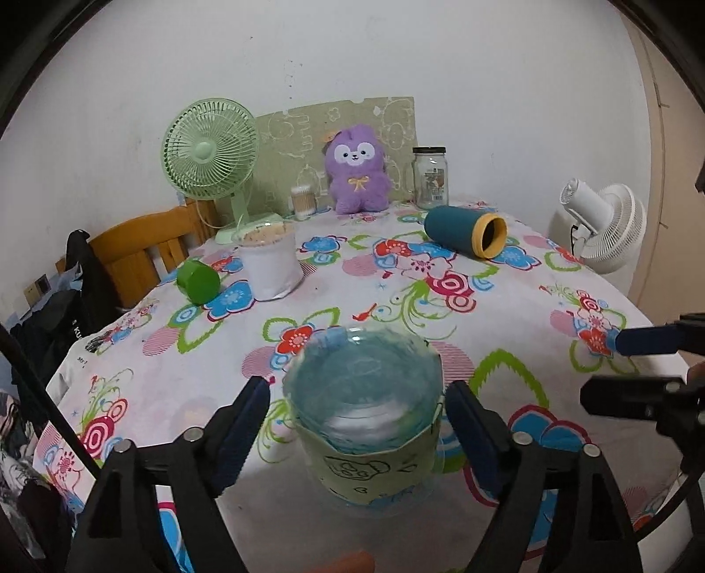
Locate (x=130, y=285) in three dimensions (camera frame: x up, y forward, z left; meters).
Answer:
(0.081, 0.736, 0.823)

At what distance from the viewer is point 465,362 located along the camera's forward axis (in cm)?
18.3

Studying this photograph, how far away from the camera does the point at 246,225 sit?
0.567m

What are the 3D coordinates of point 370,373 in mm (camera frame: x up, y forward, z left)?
(-23, 91, -5)

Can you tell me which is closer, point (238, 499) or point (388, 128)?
point (238, 499)

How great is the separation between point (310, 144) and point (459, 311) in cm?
58.2

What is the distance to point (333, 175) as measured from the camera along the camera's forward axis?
0.566 m

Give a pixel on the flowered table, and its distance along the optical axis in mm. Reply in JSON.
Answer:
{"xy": [507, 282], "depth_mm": 264}

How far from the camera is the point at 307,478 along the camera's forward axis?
12.5 cm

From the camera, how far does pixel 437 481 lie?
11.5cm

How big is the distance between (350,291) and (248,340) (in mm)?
118

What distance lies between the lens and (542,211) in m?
0.667

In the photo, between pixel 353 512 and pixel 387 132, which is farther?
pixel 387 132

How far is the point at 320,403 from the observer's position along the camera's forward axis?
8.4 cm

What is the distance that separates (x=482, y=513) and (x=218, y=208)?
811mm

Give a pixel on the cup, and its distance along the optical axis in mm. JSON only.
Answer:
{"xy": [366, 419], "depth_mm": 77}

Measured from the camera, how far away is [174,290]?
1.232 ft

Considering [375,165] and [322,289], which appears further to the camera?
[375,165]

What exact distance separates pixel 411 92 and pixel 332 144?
0.254 metres
